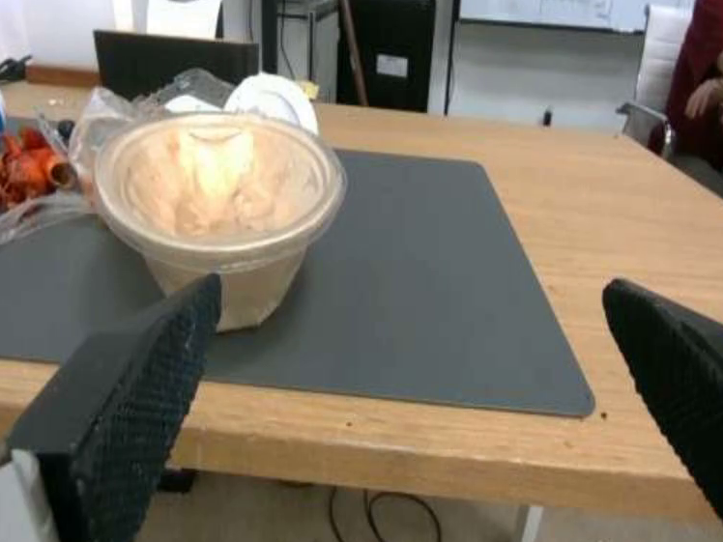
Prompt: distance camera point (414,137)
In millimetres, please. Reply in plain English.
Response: Looking through the camera, point (414,137) is about 700 millimetres away.

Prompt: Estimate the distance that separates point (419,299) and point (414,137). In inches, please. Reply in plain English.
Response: Going straight from point (419,299) to point (414,137) covers 16 inches.

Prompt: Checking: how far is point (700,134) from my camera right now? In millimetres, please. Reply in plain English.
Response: Point (700,134) sits 1523 millimetres from the camera.

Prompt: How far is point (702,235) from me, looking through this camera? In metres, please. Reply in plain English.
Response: The camera is separated from point (702,235) by 0.46 metres.

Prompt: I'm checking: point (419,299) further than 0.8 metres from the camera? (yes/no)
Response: no

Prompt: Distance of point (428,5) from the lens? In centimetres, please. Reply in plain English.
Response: Point (428,5) lies at roughly 255 centimetres from the camera.

